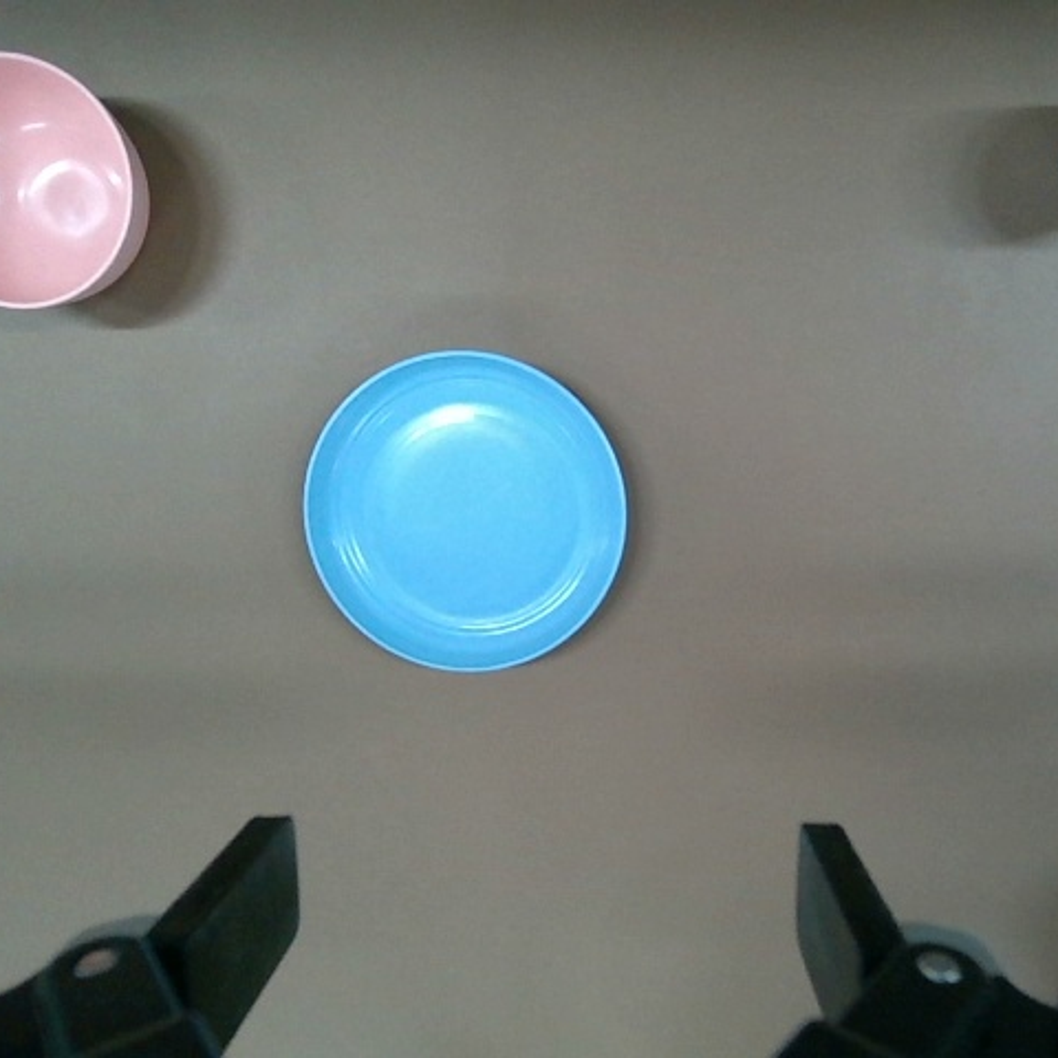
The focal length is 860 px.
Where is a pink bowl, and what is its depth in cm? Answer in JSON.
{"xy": [18, 179], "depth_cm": 50.3}
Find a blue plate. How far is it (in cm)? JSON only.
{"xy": [468, 508], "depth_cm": 53.7}
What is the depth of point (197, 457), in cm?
54.2
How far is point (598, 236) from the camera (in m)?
0.516
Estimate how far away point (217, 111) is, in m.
0.510
